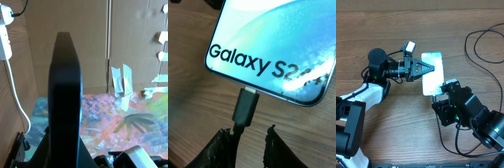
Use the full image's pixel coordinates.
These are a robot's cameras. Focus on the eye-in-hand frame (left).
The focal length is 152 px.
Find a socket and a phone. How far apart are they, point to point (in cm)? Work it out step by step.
Socket: at (1, 32), depth ≈ 43.8 cm
Phone: at (65, 88), depth ≈ 5.0 cm
Difference across the image ≈ 23.8 cm
Depth difference = 43.8 - 5.0 = 38.8 cm
Distance = sqrt(difference across the image^2 + depth difference^2) = sqrt(23.8^2 + 38.8^2) = 45.5 cm
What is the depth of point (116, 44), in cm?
85.9
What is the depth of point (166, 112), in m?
1.06
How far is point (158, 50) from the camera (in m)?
0.88
